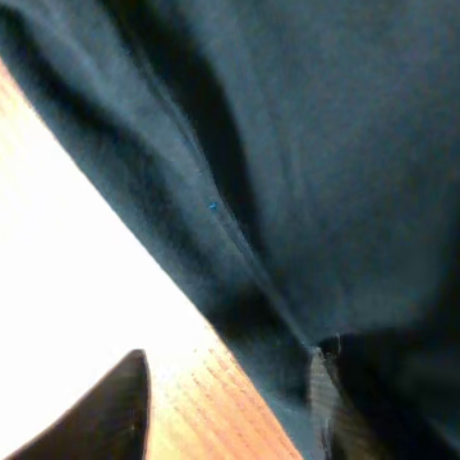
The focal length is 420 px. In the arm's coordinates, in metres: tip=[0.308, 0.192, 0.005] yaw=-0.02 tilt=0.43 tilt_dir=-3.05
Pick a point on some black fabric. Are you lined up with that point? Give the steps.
Black fabric: at (360, 159)
Going straight down, the gripper lands at: (247, 345)
Error right in the image ~ 0.020 m
Error up in the image ~ 0.050 m
Image right, in the arm's axes = (cos(yaw), sin(yaw)) = (cos(-0.02), sin(-0.02)) = (1.000, -0.020)
Image up, in the arm's axes = (-sin(yaw), cos(yaw)) = (0.020, 1.000)
Move = error right * image right + error up * image up = 0.020 * (1.000, -0.020) + 0.050 * (0.020, 1.000) = (0.021, 0.050) m
New position = tip + move = (0.308, 0.192) + (0.021, 0.050) = (0.329, 0.242) m
Distance to move = sqrt(0.021**2 + 0.050**2) = 0.054 m
Lined up (within 0.02 m)? 0.054 >= 0.02, so no
